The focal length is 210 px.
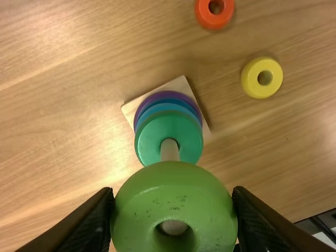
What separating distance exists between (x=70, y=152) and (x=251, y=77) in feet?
0.81

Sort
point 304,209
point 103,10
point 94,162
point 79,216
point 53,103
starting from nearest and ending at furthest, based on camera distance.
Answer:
point 79,216 < point 103,10 < point 53,103 < point 94,162 < point 304,209

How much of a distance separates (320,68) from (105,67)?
269mm

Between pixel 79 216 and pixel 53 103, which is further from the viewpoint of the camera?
pixel 53 103

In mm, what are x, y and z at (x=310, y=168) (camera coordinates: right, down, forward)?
(203, 63, 294)

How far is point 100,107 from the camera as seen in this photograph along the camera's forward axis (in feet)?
0.85

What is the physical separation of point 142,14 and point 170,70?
6.9cm

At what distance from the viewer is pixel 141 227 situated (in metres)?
0.08

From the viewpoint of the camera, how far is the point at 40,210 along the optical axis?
0.29 metres

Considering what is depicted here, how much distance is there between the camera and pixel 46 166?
274 mm

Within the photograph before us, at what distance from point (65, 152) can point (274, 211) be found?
0.877 feet

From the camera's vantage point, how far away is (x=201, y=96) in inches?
10.26

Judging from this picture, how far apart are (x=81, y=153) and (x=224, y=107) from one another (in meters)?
0.20

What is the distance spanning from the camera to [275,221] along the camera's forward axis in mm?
61

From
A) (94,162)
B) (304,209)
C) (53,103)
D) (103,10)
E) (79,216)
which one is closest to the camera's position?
(79,216)

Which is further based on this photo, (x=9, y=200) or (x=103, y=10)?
(x=9, y=200)

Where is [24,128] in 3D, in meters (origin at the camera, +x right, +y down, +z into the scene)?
(-0.185, 0.004, 0.260)

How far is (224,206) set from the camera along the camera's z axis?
0.253 feet

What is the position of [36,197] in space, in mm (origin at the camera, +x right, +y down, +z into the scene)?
(-186, 101, 285)

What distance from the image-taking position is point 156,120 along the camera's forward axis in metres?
0.16

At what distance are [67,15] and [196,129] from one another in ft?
0.65

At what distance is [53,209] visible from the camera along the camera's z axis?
0.29 metres

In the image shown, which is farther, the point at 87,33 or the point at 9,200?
the point at 9,200
